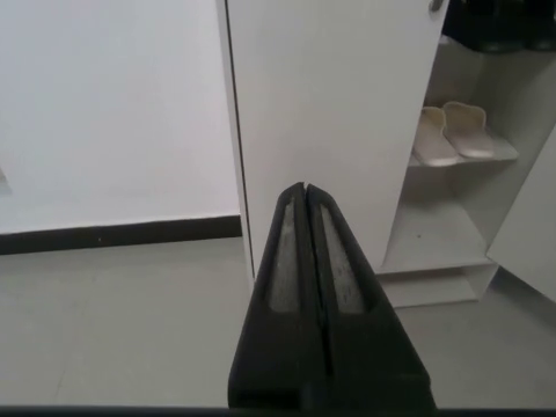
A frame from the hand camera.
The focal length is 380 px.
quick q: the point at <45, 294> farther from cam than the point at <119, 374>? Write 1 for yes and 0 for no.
1
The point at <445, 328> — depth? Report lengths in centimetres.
That's 75 cm.
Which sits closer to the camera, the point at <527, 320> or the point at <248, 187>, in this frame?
the point at <248, 187>
